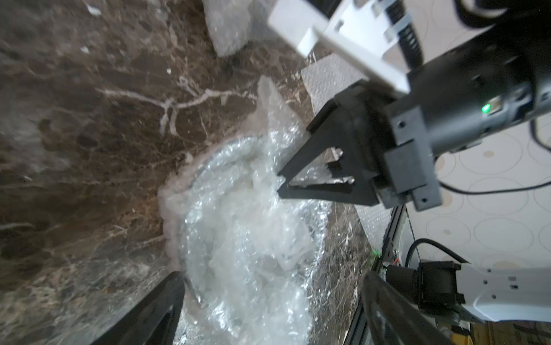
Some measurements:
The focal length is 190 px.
- Should you shift left or right to be lined up with the bubble wrap at (326, 82)?
- Right.
- How far must I push the gripper forward so the fingertips line up with the bubble wrap at (326, 82)?
- 33.9 cm.
